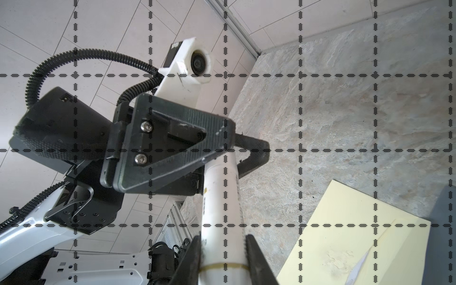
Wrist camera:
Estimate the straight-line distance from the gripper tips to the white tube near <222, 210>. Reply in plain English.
About 0.022m.

